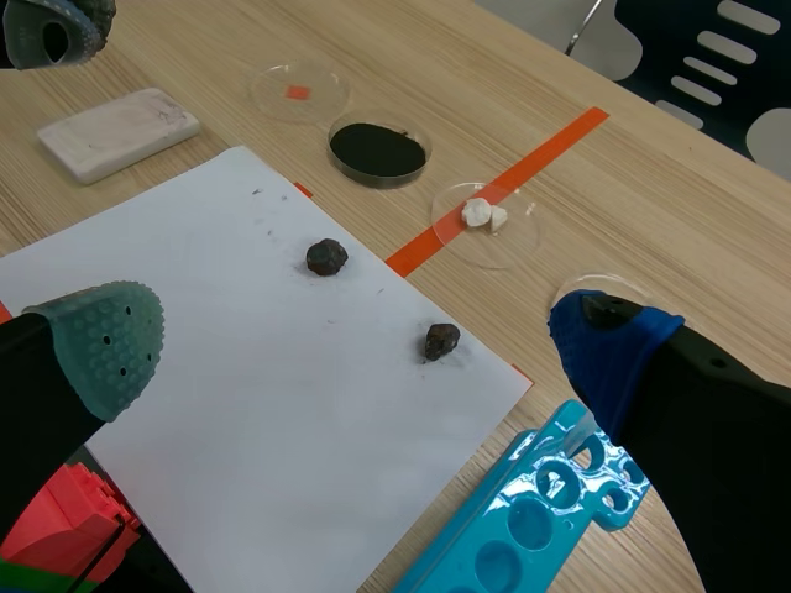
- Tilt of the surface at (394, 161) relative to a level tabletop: 3 deg
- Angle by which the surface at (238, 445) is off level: 0 deg
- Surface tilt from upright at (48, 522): 56 deg
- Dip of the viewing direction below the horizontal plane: 56 deg
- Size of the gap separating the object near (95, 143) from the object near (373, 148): 105 mm
